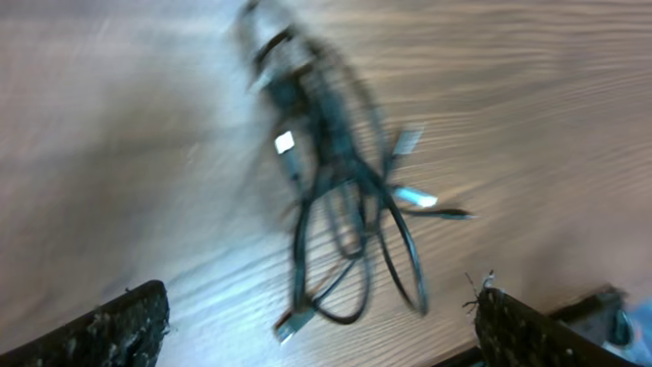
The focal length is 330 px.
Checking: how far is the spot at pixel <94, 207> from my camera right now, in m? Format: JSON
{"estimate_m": 0.219}

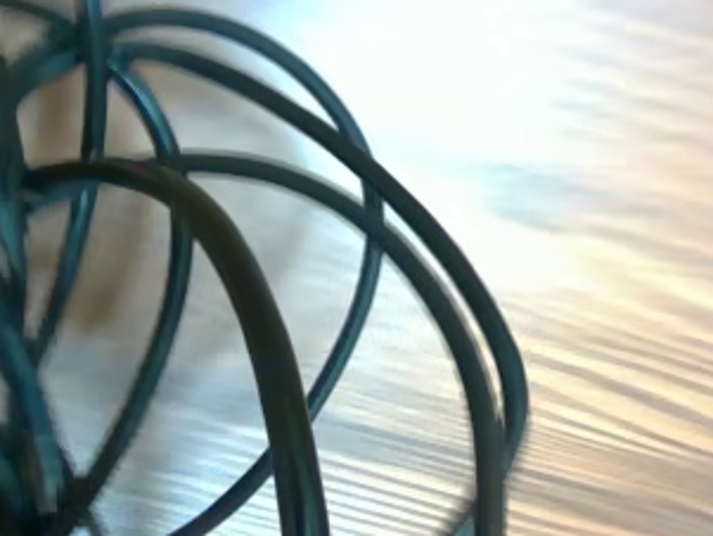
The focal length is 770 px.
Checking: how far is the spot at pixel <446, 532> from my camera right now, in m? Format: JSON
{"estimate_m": 0.244}

